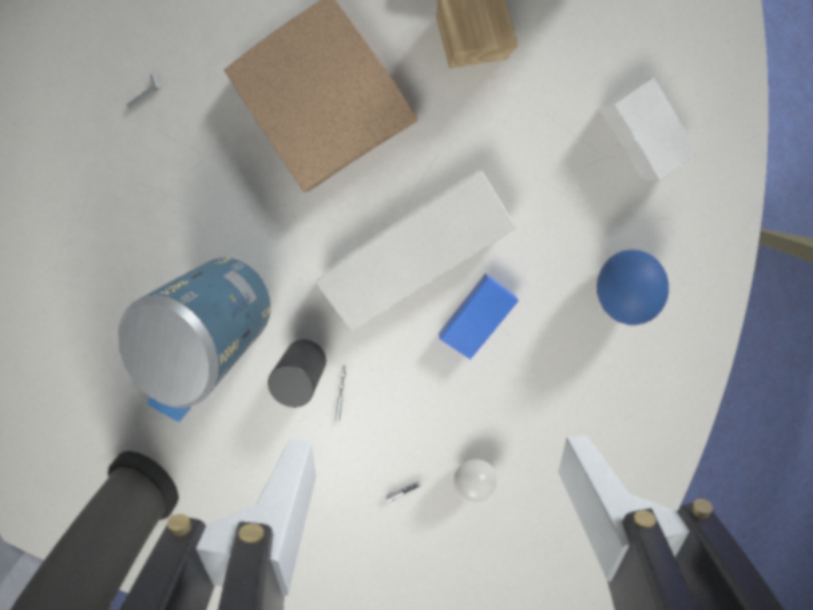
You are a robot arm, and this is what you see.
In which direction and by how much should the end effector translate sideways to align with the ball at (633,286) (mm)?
147 millimeters to the right
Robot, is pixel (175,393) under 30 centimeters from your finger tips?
yes
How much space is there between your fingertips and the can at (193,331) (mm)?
177 millimeters
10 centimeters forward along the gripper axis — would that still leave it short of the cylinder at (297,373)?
yes
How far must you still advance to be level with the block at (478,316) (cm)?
21.1 centimeters
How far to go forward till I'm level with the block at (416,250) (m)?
0.201 meters
